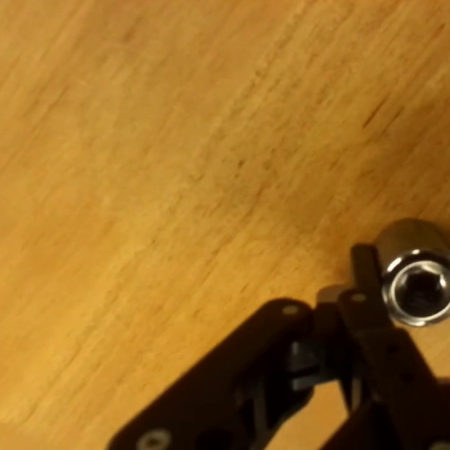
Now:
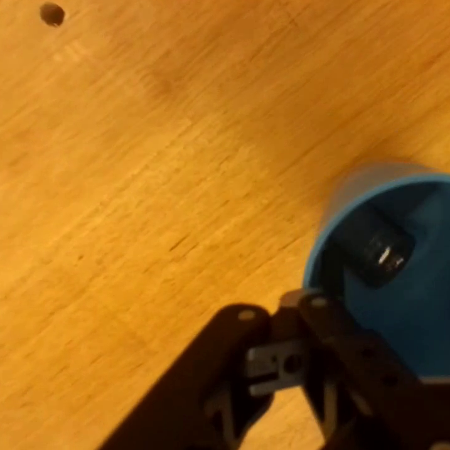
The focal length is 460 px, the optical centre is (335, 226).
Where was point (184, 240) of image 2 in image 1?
[384, 104]
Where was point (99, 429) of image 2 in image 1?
hidden
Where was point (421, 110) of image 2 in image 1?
out of view
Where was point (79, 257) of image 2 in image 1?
[239, 163]
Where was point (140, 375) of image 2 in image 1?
hidden
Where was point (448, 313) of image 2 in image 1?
moved
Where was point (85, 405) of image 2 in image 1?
hidden
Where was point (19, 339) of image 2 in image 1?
[181, 295]
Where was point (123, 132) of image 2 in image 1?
out of view
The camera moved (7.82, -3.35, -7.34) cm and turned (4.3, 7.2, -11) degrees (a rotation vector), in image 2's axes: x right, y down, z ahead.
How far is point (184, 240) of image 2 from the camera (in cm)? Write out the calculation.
Match in image 1: (384, 104)
Lens distortion: small
Corrected for the turn = (384, 104) rotated by (-4.3, -7.2, 11) degrees = (345, 147)
Shift in x = 345 - 184 = 161 px
Pixels from centre = 345 - 335 = 10 px
Depth = (focal length * move right - pixels from centre * move ahead) / shift = (460 * 7.82 - 10 * (-7.34)) / 161 = (3597.2 - (-73.4)) / 161 = 3670.6 / 161 = 22.8 cm
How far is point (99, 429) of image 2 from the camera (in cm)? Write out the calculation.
Match in image 1: hidden, so can't triangulate
Depth: about 25.8 cm
